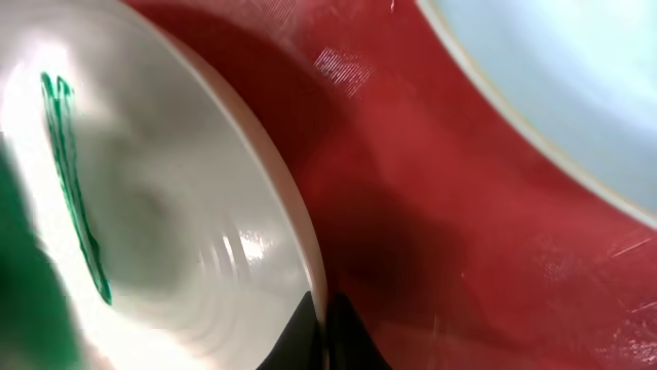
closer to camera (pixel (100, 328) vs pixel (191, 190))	pixel (191, 190)
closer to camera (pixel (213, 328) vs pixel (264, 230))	pixel (264, 230)
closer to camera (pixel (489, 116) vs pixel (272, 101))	pixel (489, 116)
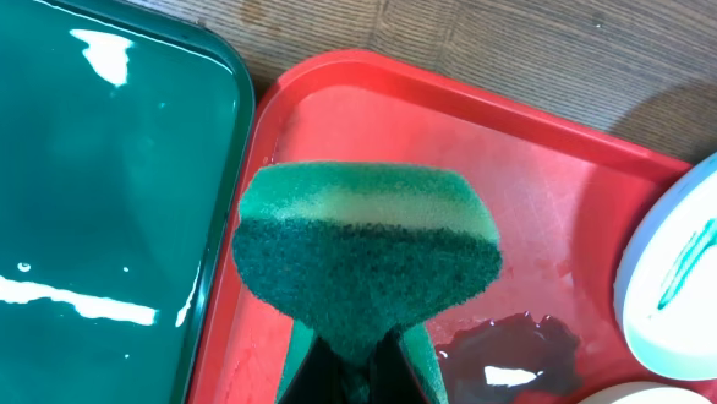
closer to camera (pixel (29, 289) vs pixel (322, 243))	pixel (322, 243)
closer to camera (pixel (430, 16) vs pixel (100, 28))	pixel (100, 28)
